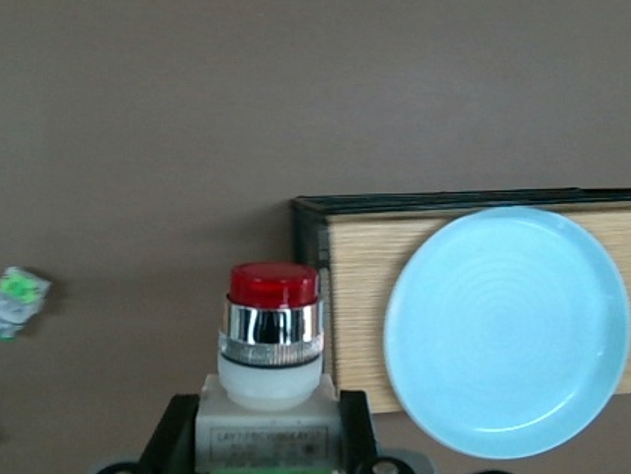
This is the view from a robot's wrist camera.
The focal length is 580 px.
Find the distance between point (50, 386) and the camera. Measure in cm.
The range from the camera to point (50, 386) is 56.4 cm.
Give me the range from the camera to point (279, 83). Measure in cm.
From where the picture was taken, point (279, 83) is about 56.0 cm away.
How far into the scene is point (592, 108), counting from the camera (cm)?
The distance between the lens and point (592, 108) is 60.0 cm.
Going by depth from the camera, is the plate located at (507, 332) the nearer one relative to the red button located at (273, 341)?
no
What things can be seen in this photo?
A light blue plate, a dark-edged box or tray with a tan surface, a small crumpled-looking white and green item, and a gripper device with a red cap are in view.
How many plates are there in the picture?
Just one
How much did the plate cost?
The photo doesn't show the plate's price, so I can't tell.
